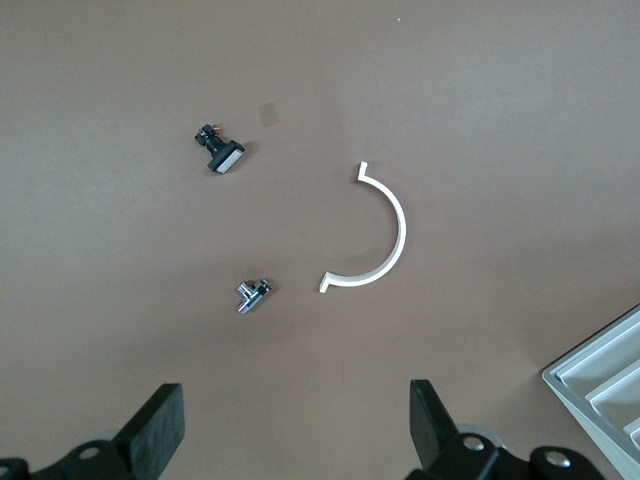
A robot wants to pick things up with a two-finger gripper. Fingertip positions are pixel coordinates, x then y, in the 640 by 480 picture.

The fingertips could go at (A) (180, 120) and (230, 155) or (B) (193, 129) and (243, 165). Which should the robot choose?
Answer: B

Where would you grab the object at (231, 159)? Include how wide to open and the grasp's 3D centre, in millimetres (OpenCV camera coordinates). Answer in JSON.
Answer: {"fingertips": [[209, 174], [234, 133]], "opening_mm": 68, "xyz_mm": [-143, -128, 546]}

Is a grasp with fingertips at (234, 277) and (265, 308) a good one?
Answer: Yes

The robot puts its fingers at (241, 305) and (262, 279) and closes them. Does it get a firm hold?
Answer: No

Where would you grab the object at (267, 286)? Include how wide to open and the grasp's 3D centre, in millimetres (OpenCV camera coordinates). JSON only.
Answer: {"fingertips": [[236, 279], [263, 305]], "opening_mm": 55, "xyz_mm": [-109, 72, 580]}

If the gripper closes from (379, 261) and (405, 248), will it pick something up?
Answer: No

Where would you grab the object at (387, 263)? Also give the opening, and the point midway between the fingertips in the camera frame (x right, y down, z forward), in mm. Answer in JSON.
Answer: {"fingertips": [[387, 241], [408, 248]], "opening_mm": 32, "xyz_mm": [108, 1, 561]}

